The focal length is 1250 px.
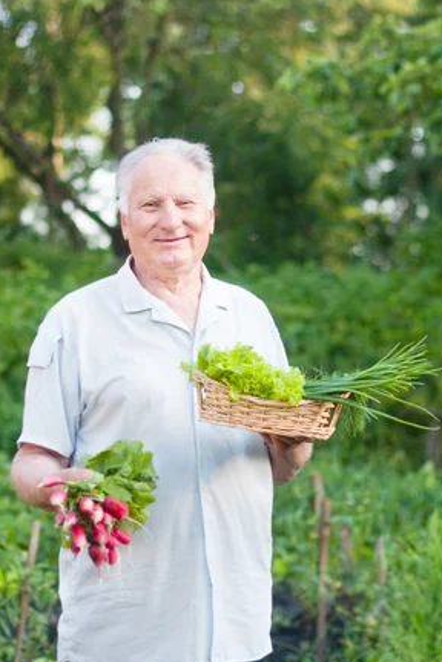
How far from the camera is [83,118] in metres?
17.1

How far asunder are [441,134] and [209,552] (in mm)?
6430

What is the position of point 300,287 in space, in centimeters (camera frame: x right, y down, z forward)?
(73, -40, 1155)

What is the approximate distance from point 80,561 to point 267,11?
13.4 meters

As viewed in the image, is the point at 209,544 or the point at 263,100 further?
the point at 263,100

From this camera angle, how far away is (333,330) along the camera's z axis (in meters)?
10.8

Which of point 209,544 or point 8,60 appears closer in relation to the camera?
point 209,544

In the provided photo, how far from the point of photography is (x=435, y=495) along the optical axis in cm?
693

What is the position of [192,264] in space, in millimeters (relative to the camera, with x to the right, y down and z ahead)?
(-62, -146, 2720)

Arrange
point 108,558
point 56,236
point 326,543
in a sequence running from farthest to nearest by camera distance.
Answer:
1. point 56,236
2. point 326,543
3. point 108,558

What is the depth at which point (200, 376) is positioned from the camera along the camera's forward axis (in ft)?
8.25

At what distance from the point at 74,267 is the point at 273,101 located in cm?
385

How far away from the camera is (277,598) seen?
583cm

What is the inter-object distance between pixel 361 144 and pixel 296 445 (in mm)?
7311

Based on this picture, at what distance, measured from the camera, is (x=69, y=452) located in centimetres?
258

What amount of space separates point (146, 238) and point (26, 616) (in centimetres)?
241

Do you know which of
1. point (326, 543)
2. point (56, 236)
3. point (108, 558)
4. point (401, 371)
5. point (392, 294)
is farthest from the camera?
point (56, 236)

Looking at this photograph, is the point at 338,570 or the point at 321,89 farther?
the point at 321,89

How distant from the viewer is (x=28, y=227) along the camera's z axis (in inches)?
812

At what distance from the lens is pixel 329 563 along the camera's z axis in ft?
19.6

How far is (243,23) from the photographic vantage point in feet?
50.8

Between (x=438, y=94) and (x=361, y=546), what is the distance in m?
3.40

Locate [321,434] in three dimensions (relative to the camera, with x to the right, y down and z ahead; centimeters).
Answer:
(21, 22, 263)
